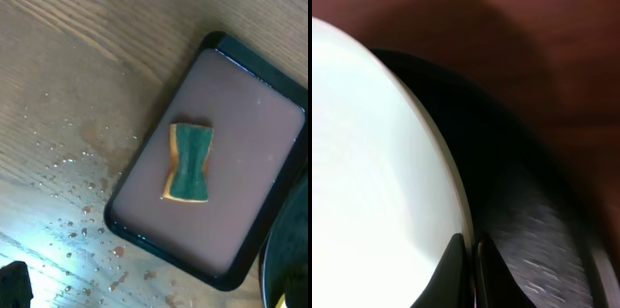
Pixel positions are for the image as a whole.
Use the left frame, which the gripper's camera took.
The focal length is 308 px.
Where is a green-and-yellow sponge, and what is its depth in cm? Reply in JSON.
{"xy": [187, 163], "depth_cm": 36.8}
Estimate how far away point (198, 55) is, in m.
0.40
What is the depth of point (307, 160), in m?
0.42
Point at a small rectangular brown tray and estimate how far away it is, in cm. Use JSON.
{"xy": [233, 142], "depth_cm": 40.3}
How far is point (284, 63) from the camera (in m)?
0.42
